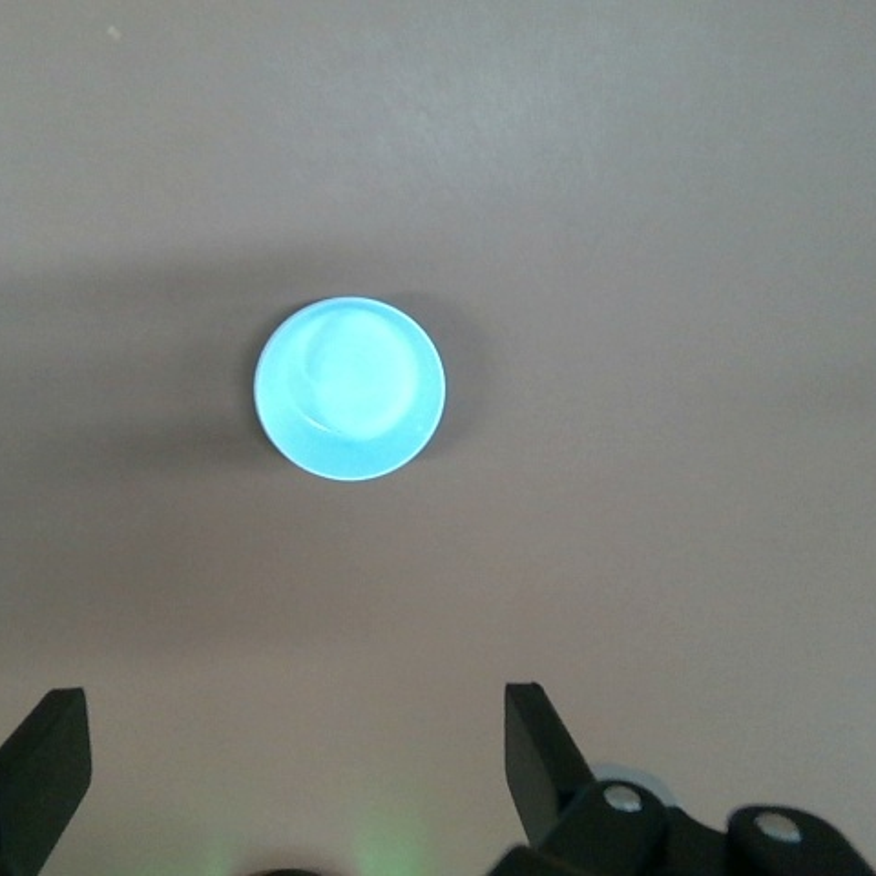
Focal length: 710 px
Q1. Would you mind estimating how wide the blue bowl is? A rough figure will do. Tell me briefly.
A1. In reality, the blue bowl is 0.13 m wide.

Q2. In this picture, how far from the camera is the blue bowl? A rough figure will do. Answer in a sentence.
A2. The image puts the blue bowl at a depth of 0.50 m.

